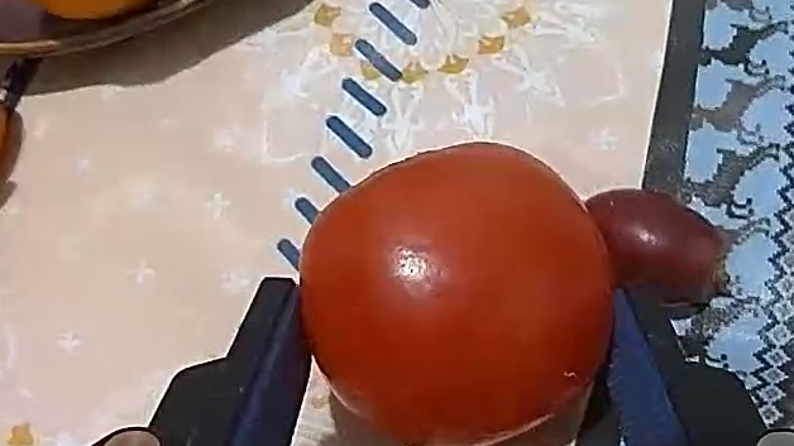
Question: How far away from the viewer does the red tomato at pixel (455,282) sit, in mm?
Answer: Approximately 103 mm

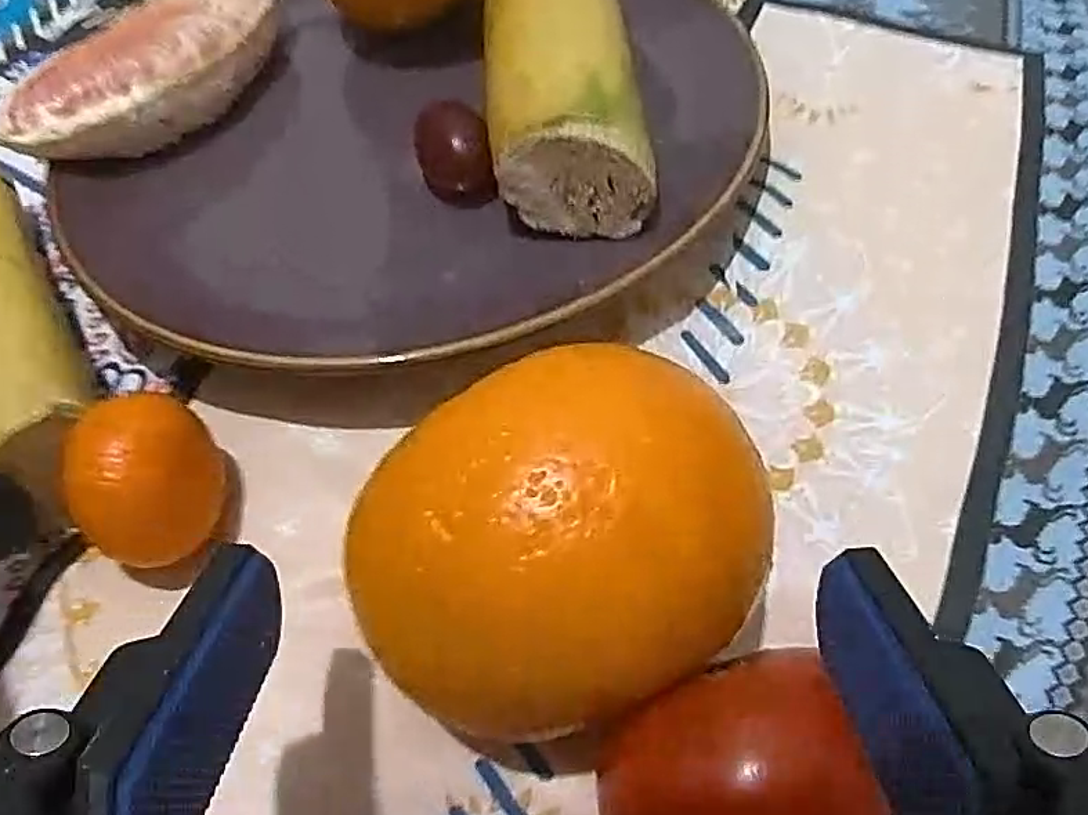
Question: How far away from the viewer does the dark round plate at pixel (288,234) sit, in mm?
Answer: Approximately 202 mm

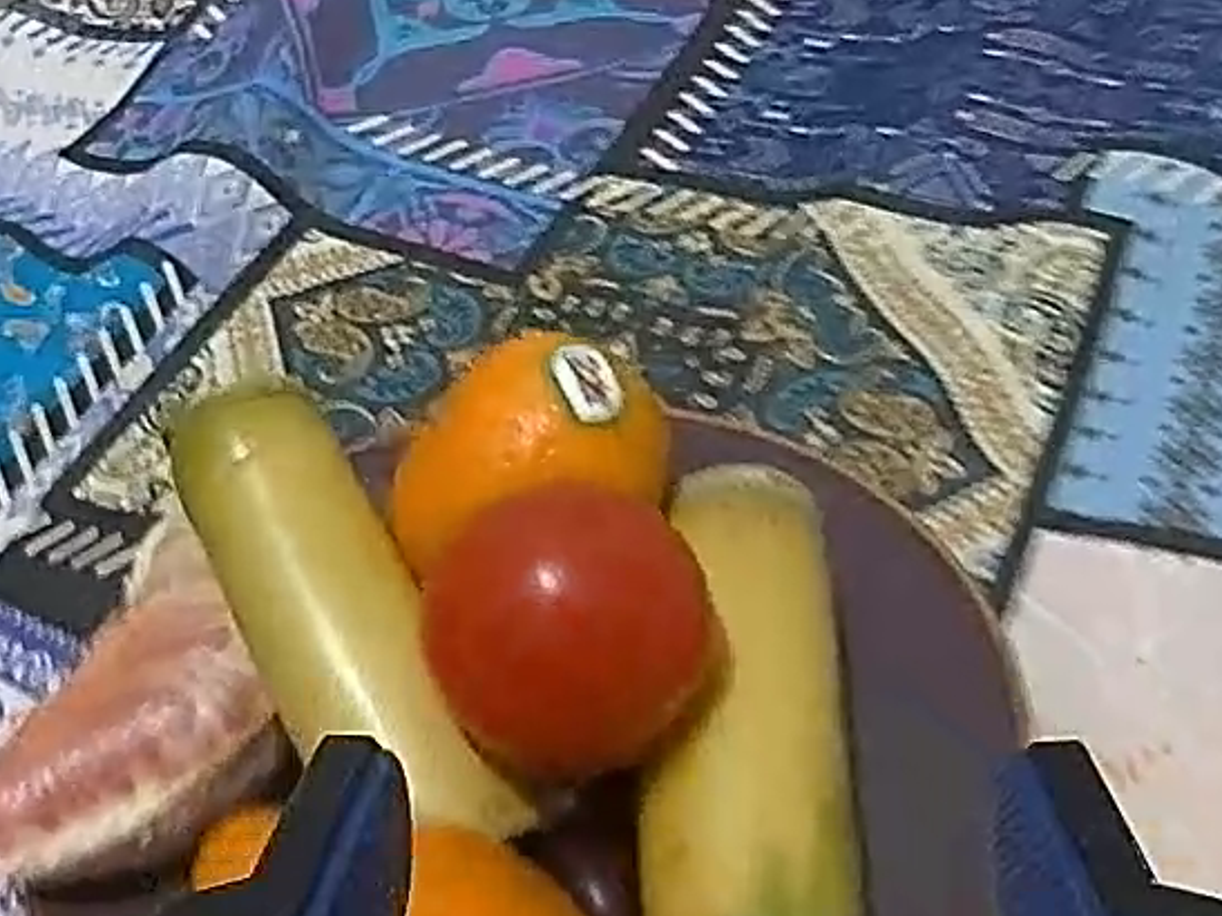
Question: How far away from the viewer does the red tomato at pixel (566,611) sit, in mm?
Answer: Approximately 216 mm

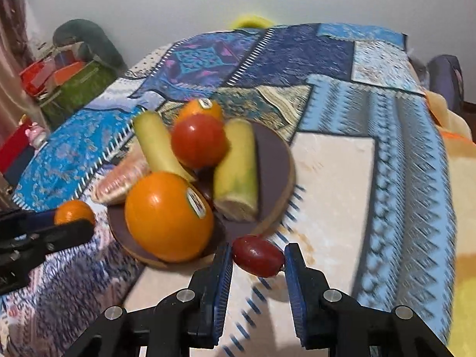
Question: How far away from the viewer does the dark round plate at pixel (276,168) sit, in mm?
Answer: Approximately 216 mm

